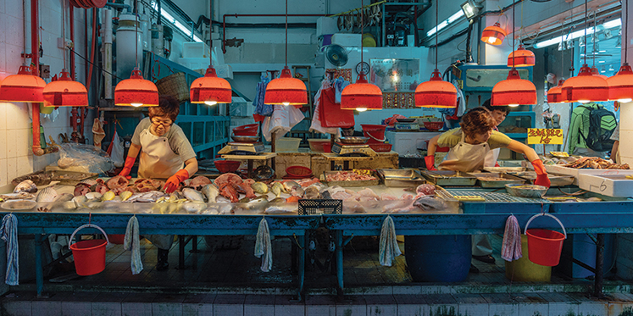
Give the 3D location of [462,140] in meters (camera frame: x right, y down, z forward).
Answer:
(1.94, -0.24, 5.38)

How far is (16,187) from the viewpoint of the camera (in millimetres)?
4320

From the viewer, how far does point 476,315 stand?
3598 mm

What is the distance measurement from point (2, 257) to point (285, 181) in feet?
9.18

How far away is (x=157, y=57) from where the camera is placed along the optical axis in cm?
741

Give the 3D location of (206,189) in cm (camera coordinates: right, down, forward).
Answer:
(-111, 31, 406)

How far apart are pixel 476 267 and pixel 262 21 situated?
44.7ft

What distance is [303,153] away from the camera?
671 centimetres

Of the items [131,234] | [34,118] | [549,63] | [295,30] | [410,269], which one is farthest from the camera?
[295,30]

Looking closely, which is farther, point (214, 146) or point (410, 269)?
point (214, 146)

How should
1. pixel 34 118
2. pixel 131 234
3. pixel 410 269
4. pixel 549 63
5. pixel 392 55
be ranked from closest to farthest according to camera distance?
pixel 131 234 → pixel 410 269 → pixel 34 118 → pixel 549 63 → pixel 392 55

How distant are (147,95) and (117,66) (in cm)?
344

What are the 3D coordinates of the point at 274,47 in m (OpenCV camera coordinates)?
(-1.66, -4.31, 15.82)

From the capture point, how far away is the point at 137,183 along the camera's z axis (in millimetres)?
4422

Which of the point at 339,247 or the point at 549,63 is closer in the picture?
the point at 339,247

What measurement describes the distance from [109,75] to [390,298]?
18.9 ft

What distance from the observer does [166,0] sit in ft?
34.5

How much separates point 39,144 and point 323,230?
3.81 meters

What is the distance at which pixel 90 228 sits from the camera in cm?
352

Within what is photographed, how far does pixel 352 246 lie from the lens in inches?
202

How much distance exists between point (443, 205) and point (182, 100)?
5.35m

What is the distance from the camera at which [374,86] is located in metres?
4.37

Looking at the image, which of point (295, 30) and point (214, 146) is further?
point (295, 30)
